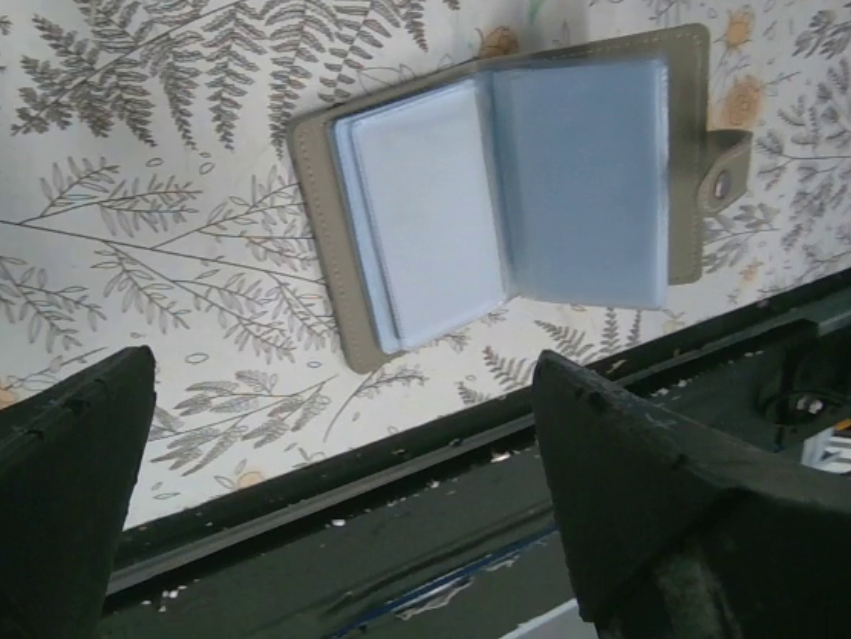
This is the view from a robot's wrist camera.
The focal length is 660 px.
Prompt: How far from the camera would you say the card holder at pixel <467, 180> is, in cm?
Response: 24.9 cm

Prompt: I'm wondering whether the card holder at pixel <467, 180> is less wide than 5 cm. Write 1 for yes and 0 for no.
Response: 0

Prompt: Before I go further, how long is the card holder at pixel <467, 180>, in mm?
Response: 153 mm

